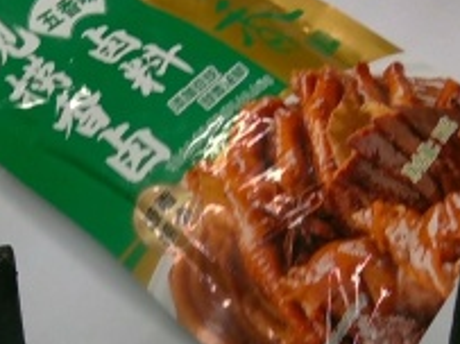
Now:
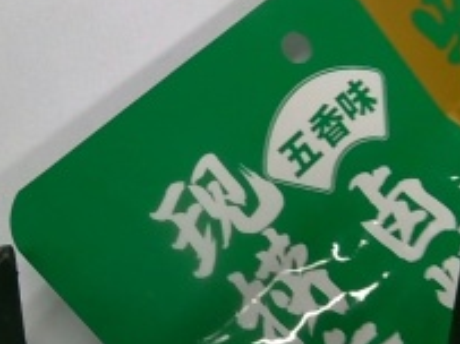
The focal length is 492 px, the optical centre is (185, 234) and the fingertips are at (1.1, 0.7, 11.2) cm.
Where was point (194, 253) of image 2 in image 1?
out of view
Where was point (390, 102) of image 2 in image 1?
out of view
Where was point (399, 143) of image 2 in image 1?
[113, 14]
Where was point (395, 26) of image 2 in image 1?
out of view
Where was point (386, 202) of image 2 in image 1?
[103, 41]
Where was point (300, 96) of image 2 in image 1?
out of view
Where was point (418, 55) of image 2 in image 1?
out of view
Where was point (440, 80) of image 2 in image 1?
out of view
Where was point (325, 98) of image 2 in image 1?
out of view
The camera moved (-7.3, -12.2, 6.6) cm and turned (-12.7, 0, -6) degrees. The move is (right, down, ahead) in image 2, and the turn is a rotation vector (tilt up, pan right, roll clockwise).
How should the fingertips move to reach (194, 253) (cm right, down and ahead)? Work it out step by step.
Same point in image 1: out of view, so can't triangulate
Depth by eye ≈ 11.0 cm
Right of the camera = (x - centre x) × depth / focal length = (194 - 185) × 11.0 / 492 = 0.2 cm
Down from the camera = (y - centre y) × depth / focal length = (253 - 234) × 11.0 / 492 = 0.4 cm
Offset = (right, down, depth) - fingertips = (0.2, 0.4, 11.0) - (1.1, 0.7, 11.2) = (-0.9, -0.3, -0.2) cm
Between the fingers? yes
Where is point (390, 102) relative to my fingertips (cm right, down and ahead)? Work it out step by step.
Same point in image 1: out of view, so can't triangulate
Depth by eye ≈ 12.3 cm
Right of the camera = (x - centre x) × depth / focal length = (390 - 185) × 12.3 / 492 = 5.1 cm
Down from the camera = (y - centre y) × depth / focal length = (102 - 234) × 12.3 / 492 = -3.3 cm
Offset = (right, down, depth) - fingertips = (5.1, -3.3, 12.3) - (1.1, 0.7, 11.2) = (4.0, -4.0, 1.1) cm
Between the fingers? no
